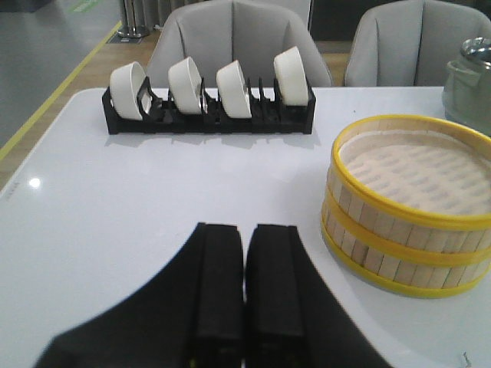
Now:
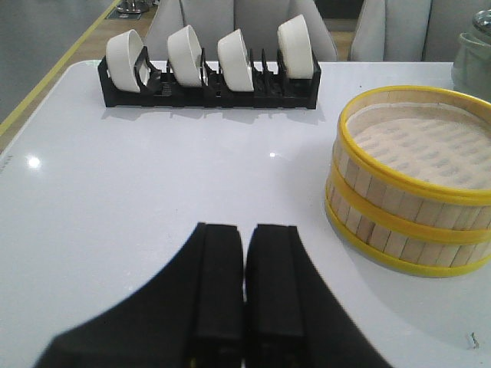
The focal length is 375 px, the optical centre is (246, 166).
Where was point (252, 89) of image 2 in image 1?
[249, 116]
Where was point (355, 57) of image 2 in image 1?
[349, 81]
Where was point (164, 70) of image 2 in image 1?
[165, 99]
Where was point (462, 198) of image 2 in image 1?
[449, 224]
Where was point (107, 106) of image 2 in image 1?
[111, 133]
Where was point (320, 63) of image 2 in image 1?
[314, 89]
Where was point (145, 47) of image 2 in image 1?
[147, 77]
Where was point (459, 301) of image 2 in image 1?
[452, 322]
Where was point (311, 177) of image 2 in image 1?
[308, 201]
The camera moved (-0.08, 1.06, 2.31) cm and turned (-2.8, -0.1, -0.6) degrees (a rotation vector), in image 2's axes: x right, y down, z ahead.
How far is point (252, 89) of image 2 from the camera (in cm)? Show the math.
Match in image 1: (249, 116)
Lens distortion: small
Corrected for the turn = (249, 116) rotated by (2.8, 0.1, 0.6) degrees = (250, 97)
Shift in y = 97 - 89 = 8 px, too small to triangulate
Depth by eye ≈ 71.0 cm
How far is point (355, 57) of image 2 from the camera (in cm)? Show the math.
Match in image 1: (349, 81)
Lens distortion: small
Corrected for the turn = (349, 81) rotated by (2.8, 0.1, 0.6) degrees = (352, 63)
Shift in y = 63 - 57 = 6 px, too small to triangulate
Depth by eye ≈ 97.4 cm
